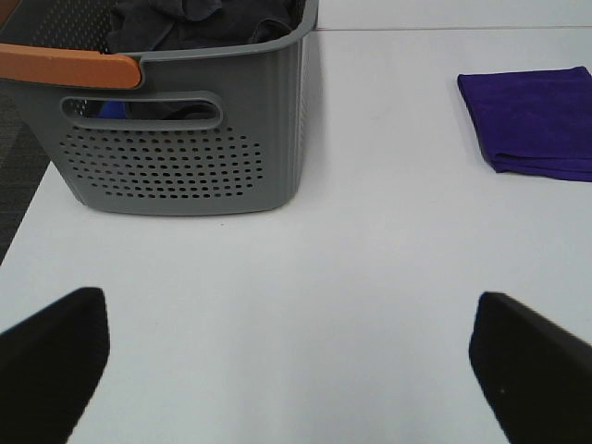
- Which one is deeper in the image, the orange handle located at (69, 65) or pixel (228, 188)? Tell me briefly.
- The more distant is pixel (228, 188).
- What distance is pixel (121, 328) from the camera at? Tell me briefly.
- Roughly 15.4 in.
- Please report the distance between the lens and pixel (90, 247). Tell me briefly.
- Somewhere near 17.6 in.
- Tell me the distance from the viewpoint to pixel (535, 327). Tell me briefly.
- Depth: 3.8 in.
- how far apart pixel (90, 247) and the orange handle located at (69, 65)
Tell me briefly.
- Around 7.8 in, point to point.
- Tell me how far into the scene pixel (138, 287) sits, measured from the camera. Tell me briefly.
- 16.4 in.
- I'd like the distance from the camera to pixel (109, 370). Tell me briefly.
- 14.5 in, roughly.
